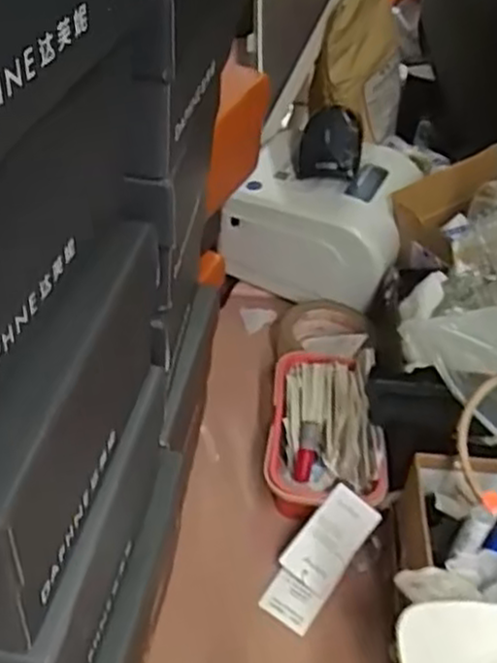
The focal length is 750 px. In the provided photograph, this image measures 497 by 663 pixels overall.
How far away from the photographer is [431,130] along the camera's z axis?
1157 mm

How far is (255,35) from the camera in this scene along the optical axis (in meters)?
1.132

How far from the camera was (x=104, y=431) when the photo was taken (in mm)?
338

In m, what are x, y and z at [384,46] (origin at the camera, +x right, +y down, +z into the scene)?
(0.170, -0.356, 0.922)

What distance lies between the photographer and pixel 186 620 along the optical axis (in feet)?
1.984

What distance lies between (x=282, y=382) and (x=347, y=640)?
22.7cm

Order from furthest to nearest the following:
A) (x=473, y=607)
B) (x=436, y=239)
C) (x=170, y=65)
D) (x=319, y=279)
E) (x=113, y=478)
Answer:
(x=319, y=279) > (x=436, y=239) > (x=473, y=607) > (x=113, y=478) > (x=170, y=65)

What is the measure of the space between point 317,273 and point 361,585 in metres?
0.345

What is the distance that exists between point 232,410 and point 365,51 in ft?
1.555

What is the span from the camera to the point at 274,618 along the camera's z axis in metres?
0.604

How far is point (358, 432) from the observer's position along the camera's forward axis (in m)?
0.653

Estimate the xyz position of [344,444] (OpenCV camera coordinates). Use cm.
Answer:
(8.3, 9.8, 66.8)

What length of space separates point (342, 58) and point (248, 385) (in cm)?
39.5

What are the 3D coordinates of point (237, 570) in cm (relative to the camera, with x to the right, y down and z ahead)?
(-0.9, 19.4, 63.1)

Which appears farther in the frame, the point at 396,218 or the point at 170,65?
the point at 396,218

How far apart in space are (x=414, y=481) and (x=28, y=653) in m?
0.373

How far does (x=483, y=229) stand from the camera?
74.7cm

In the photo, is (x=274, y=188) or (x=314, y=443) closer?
(x=314, y=443)

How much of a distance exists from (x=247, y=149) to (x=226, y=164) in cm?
3.5

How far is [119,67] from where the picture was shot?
302mm

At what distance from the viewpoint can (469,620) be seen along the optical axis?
0.471 metres

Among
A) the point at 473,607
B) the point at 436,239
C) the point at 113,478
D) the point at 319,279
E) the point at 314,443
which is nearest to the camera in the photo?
the point at 113,478

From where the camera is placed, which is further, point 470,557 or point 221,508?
point 221,508
